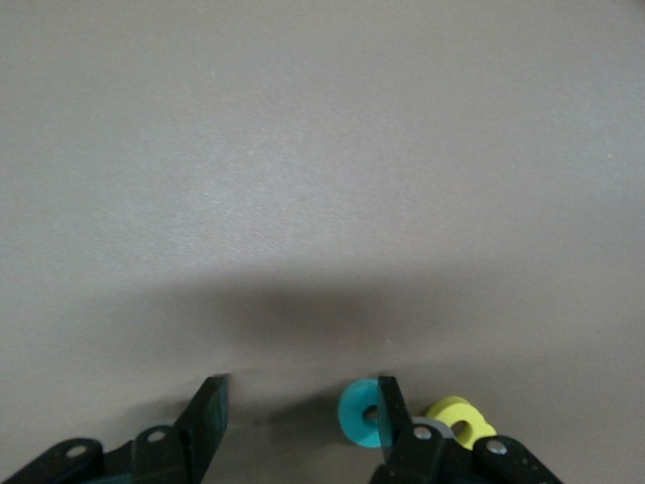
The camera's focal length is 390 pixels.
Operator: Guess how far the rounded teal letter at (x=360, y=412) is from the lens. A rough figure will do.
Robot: 16 centimeters
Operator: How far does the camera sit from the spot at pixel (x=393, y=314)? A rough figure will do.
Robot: 16 centimeters
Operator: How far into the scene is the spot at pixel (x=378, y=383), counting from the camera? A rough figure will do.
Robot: 15 centimeters
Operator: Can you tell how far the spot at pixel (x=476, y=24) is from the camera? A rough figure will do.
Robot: 17 centimeters
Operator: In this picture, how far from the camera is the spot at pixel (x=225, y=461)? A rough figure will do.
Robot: 16 centimeters
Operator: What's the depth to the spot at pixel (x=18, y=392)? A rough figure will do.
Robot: 15 centimeters
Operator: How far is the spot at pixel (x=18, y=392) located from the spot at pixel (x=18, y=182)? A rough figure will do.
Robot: 8 centimeters
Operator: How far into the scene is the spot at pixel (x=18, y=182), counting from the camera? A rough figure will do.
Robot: 15 centimeters
